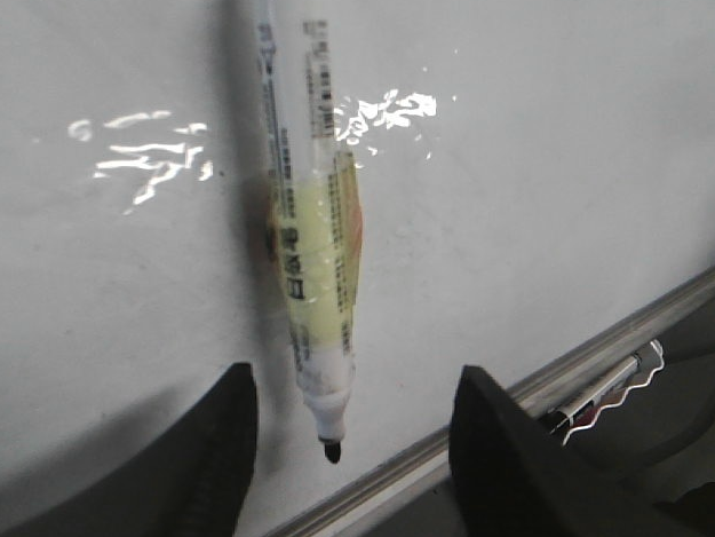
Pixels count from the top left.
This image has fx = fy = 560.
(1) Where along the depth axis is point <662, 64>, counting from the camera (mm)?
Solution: 234 millimeters
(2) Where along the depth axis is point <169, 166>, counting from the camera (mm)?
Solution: 122 millimeters
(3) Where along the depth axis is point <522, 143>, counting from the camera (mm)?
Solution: 191 millimeters
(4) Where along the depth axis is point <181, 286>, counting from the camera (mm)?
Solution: 131 millimeters
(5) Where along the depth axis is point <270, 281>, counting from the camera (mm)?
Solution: 145 millimeters
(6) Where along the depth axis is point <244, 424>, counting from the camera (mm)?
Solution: 99 millimeters
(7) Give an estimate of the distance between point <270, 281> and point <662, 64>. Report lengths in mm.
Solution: 195 millimeters
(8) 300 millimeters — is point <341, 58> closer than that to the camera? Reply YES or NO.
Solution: YES
